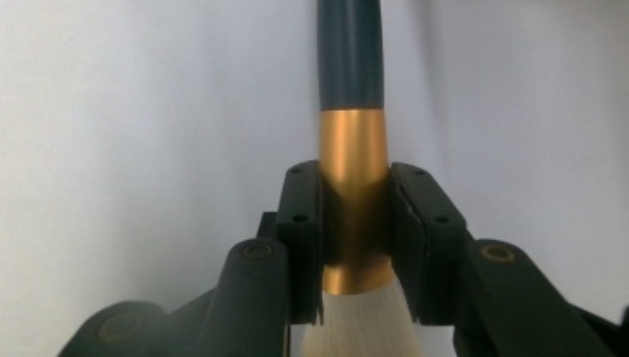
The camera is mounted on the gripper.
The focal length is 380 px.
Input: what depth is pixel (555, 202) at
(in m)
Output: Estimated at 0.123 metres.
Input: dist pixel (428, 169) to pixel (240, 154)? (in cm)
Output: Around 6.4 centimetres, point to point.
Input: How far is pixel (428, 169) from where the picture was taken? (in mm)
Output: 125 millimetres or so.
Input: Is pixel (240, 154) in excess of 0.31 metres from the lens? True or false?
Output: false
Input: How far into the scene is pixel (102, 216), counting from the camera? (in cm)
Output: Maybe 13.5 centimetres.
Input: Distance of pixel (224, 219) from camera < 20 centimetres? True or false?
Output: true
